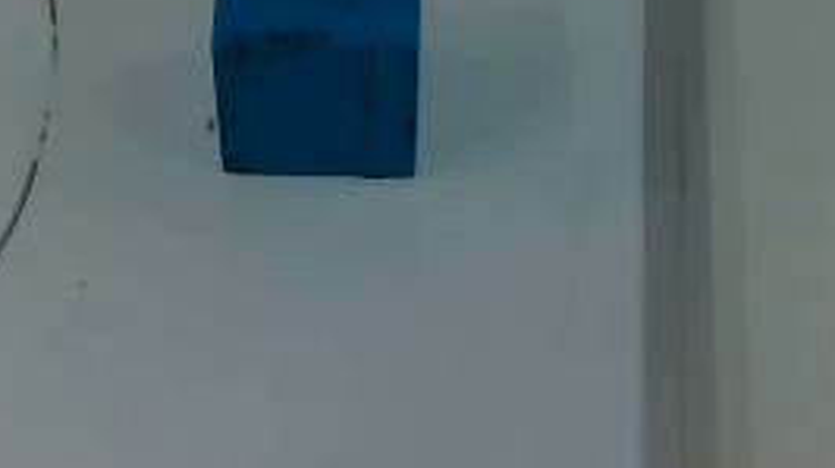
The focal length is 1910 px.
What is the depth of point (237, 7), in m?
0.443
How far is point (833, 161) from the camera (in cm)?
48.1
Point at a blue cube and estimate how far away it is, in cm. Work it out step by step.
Pixel: (321, 39)
Edge pixels: (215, 35), (422, 40)
Size in the image = sqrt((422 - 215)^2 + (40 - 35)^2) = 207 px
True size ≈ 4.8 cm
Distance from the camera = focal length * true size / size in the image = 1910 * 4.8 / 207 = 44.3 cm
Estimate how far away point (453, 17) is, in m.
0.513
